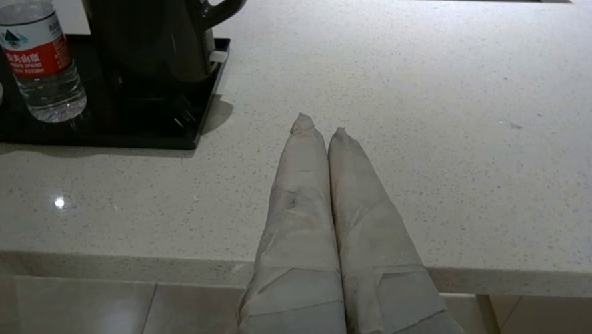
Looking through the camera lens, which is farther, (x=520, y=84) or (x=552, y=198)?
(x=520, y=84)

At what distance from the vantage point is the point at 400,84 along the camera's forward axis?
550 mm

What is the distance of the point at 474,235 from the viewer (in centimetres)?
37.2

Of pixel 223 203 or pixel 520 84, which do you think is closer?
pixel 223 203

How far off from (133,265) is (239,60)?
0.331 meters

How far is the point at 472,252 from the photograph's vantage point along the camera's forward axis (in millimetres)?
360

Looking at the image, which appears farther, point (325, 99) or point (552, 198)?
point (325, 99)

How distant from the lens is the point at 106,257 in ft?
1.123

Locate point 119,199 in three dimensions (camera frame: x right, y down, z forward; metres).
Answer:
(-0.160, 0.030, 0.383)

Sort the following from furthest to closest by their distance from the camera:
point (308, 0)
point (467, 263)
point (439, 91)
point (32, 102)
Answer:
point (308, 0)
point (439, 91)
point (32, 102)
point (467, 263)

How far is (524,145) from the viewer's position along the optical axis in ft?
1.524

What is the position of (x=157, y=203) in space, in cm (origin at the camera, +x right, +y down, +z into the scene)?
(-12.6, 3.4, 38.2)

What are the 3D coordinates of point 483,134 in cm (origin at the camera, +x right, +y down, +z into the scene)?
(20.9, -3.7, 47.9)

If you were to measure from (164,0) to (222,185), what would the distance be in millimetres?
201

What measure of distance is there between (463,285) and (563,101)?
0.312 m

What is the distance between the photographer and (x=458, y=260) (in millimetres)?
353

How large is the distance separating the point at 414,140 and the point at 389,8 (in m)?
0.352

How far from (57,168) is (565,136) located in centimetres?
54.0

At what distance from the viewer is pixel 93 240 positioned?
0.350 metres

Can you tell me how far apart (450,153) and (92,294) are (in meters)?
1.173

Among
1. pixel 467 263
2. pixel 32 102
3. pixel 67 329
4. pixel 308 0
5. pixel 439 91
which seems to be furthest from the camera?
pixel 67 329

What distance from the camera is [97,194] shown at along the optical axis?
15.15 inches

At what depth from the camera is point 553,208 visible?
1.310 feet
